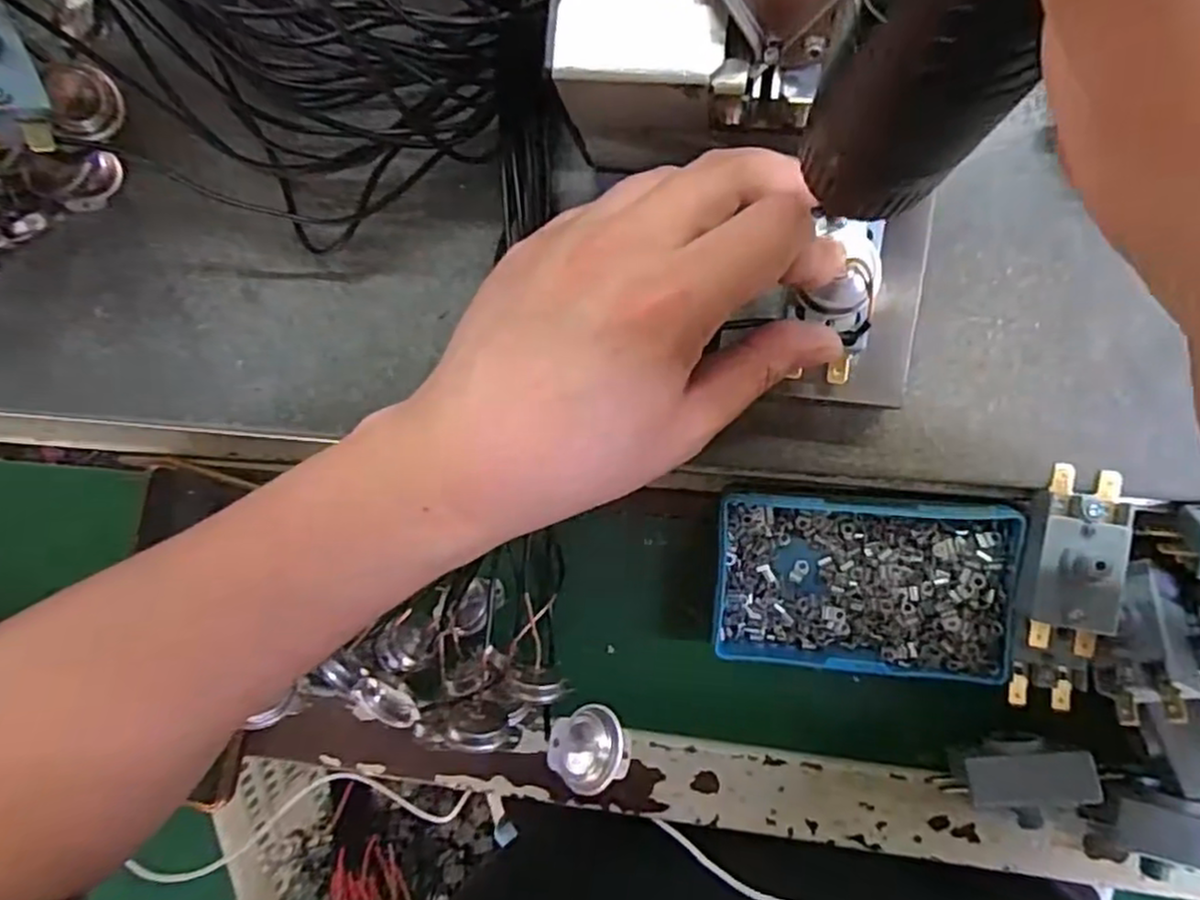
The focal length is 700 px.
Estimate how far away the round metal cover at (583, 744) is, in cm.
23.9
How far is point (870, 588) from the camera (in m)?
0.281
